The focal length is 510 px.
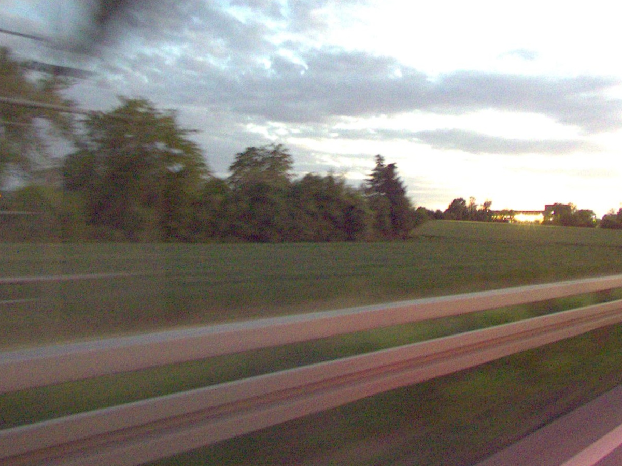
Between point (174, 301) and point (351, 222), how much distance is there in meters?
39.3

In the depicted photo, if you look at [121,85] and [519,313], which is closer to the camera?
[121,85]

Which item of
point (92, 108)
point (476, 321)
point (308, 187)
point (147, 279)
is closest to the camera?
point (92, 108)

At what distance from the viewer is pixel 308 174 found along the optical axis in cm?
4974

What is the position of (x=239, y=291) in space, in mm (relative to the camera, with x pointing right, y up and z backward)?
(-2019, -1586, -14511)

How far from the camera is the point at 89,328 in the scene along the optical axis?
36.6 ft

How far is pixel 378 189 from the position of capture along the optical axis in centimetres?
6038

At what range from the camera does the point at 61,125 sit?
42.0 metres

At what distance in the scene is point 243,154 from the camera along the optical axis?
6561 centimetres

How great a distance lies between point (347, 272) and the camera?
18.6 m

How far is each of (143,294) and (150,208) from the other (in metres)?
30.0

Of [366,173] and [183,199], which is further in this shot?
[366,173]

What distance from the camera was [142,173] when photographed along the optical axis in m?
36.6

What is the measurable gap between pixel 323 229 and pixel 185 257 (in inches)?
1062

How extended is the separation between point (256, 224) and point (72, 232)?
1478 cm

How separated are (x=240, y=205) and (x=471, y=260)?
21.4 m

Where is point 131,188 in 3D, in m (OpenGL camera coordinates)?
(-12.99, 3.08, -36.79)

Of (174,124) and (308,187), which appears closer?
(174,124)

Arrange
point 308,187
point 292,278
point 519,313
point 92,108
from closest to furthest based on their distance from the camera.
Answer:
point 92,108 < point 519,313 < point 292,278 < point 308,187

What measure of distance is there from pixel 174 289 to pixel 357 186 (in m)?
43.0

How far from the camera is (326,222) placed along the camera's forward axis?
160 ft

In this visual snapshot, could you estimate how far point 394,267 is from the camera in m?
21.0

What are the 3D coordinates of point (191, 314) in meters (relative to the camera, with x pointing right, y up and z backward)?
(-3.02, -1.98, -12.87)
